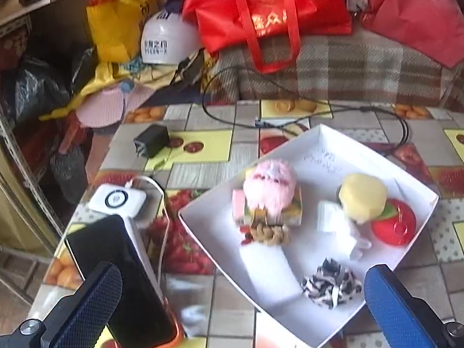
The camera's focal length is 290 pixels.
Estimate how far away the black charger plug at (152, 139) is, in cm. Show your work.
Actual size ≈ 7.5 cm
Endpoints: (136, 152), (167, 129)
Size in the image = √((167 - 136)² + (152 - 129)²) = 39 px
Distance = focal length × actual size / size in the image = 290 × 7.5 / 39 = 55.8 cm
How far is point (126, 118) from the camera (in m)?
0.65
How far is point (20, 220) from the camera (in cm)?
97.6
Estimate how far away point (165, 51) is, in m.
0.76
